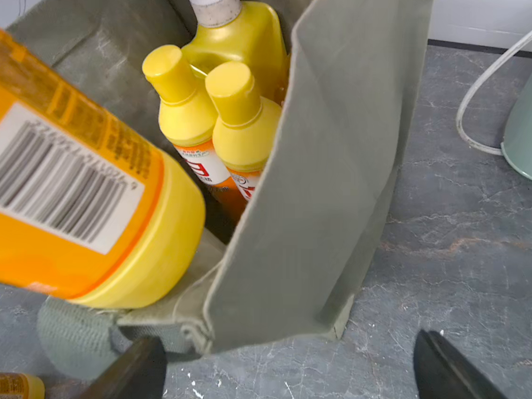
Could you estimate how far the small orange dish soap bottle located at <8, 180> is from the fingertips of the gripper? Use a full sentence.
Distance from the claw tips to the small orange dish soap bottle located at <8, 180> is estimated at 86 millimeters.
